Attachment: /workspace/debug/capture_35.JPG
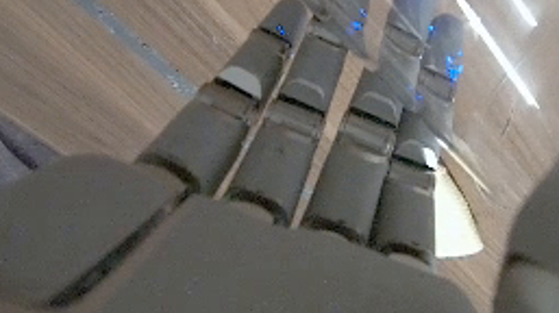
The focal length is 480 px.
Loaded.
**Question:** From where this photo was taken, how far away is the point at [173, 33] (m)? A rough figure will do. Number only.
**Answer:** 0.32

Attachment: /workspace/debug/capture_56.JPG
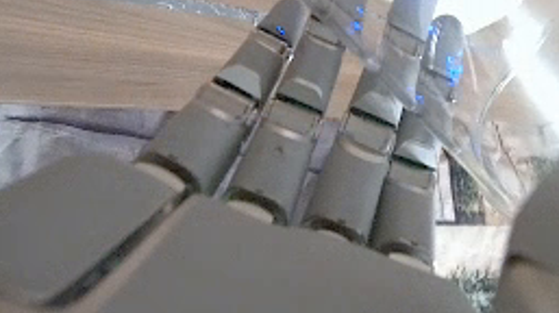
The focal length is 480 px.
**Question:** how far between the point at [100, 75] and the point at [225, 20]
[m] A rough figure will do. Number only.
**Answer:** 0.16

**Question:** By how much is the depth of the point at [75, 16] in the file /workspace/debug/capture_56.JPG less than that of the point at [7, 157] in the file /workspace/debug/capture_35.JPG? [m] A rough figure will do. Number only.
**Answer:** 0.18

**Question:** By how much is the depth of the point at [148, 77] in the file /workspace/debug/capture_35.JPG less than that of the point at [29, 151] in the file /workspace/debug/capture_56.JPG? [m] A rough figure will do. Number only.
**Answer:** 0.17

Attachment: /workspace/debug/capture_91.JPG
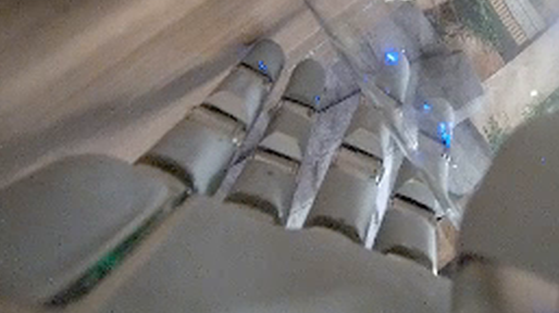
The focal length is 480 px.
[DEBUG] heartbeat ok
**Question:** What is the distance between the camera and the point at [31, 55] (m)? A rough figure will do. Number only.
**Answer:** 0.09

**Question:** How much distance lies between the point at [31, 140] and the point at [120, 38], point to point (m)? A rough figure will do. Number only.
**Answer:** 0.04

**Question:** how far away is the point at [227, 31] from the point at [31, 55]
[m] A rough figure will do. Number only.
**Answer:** 0.07

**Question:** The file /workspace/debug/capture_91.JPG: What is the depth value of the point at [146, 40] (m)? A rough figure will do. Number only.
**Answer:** 0.11

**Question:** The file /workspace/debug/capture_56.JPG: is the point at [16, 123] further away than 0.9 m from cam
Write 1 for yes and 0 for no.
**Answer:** 0

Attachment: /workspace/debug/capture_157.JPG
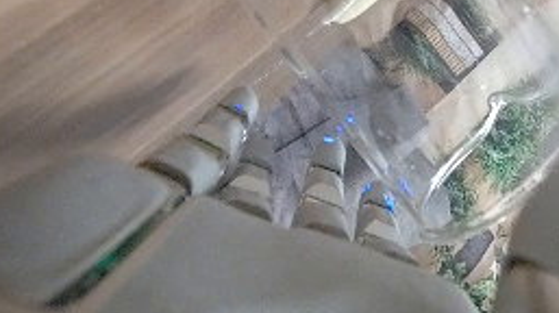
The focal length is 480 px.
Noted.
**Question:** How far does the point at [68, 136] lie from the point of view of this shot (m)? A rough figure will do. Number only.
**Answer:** 0.17

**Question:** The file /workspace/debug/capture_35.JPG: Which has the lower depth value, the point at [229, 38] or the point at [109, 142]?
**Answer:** point at [229, 38]

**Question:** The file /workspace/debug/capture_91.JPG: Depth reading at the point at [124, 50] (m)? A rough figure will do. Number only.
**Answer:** 0.11

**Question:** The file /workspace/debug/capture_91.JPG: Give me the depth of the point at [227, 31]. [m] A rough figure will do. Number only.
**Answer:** 0.15

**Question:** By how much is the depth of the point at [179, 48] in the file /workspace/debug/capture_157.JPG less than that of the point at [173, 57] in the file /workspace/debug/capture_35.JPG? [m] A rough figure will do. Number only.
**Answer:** 0.17

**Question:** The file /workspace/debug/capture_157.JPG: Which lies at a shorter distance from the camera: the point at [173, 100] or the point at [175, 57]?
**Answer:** point at [175, 57]

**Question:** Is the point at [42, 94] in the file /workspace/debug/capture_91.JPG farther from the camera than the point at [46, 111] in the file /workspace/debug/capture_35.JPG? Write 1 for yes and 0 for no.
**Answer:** 0

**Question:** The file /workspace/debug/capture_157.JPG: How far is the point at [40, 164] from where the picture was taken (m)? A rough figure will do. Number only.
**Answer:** 0.17

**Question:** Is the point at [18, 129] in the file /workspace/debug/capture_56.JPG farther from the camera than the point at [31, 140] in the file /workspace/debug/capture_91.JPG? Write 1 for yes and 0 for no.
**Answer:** 1

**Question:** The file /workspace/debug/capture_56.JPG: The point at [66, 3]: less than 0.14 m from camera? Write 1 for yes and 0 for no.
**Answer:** 0

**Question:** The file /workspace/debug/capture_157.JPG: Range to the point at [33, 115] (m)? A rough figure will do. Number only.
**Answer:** 0.13

